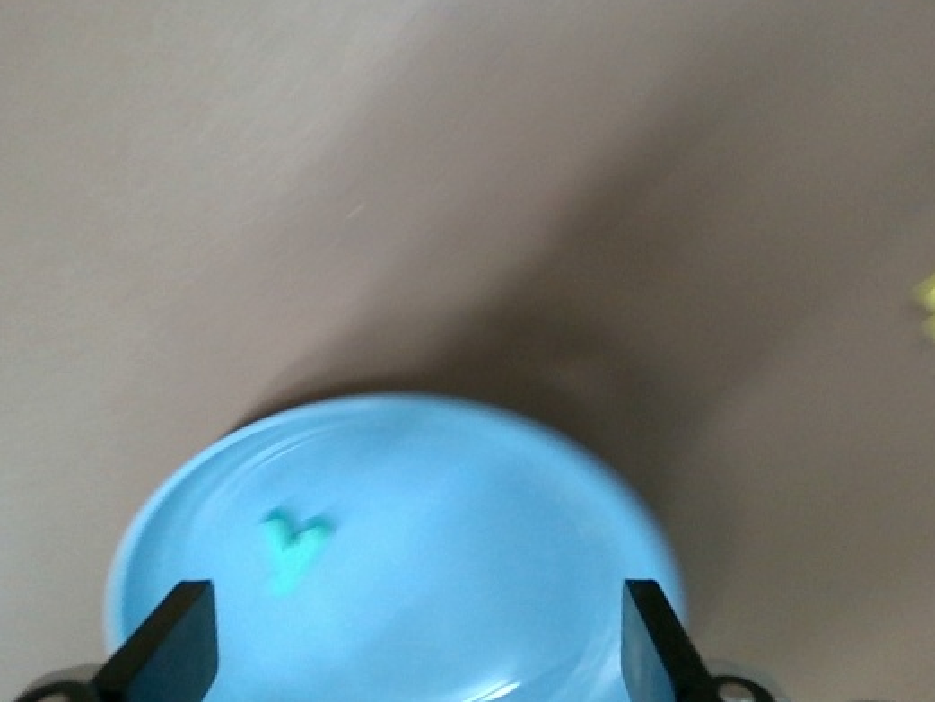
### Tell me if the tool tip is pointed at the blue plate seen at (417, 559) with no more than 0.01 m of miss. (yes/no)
No.

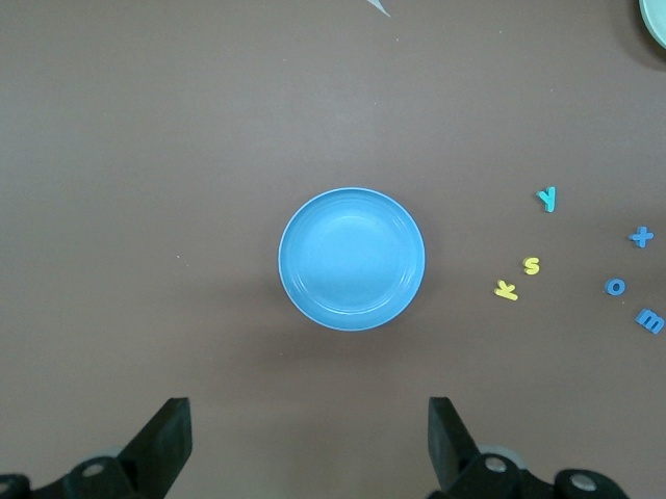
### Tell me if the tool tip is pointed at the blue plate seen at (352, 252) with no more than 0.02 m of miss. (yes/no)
No.

